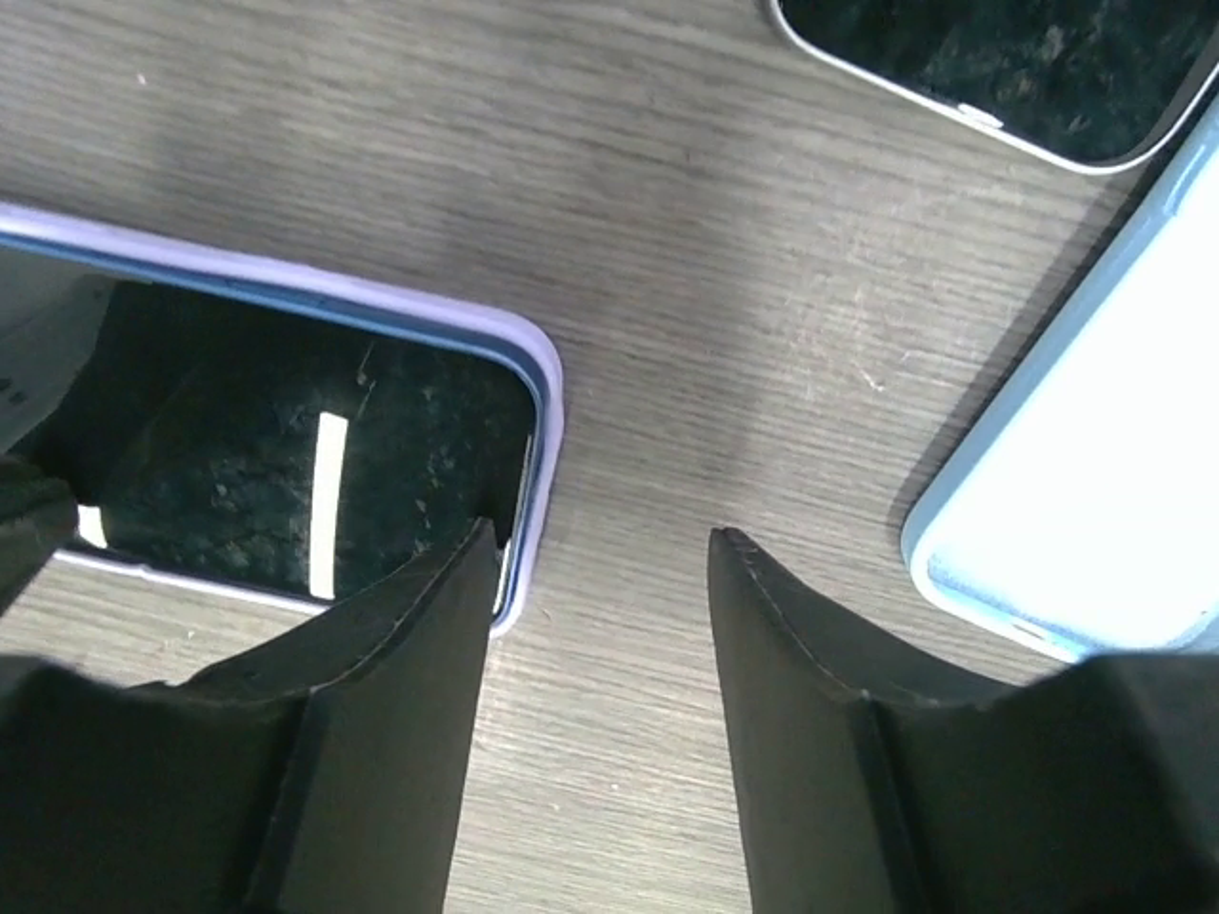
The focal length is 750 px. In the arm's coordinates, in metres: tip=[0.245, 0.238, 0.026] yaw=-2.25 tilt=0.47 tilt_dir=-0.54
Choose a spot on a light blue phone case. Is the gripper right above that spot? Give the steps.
Light blue phone case: at (1063, 532)
Spot straight below the gripper: (604, 512)
Error right in the image: about 0.097 m
Error up in the image: about 0.001 m
Image right, in the arm's axes = (cos(yaw), sin(yaw)) = (cos(-2.25), sin(-2.25)) = (-0.628, -0.778)
Image up, in the arm's axes = (-sin(yaw), cos(yaw)) = (0.778, -0.628)
Move = error right * image right + error up * image up = 0.097 * (-0.628, -0.778) + 0.001 * (0.778, -0.628) = (-0.060, -0.076) m
New position = tip + move = (0.245, 0.238) + (-0.060, -0.076) = (0.185, 0.162) m
Distance to move = sqrt((-0.060)^2 + (-0.076)^2) = 0.097 m
Lined up (within 0.02 m)? 0.097 >= 0.02, so no
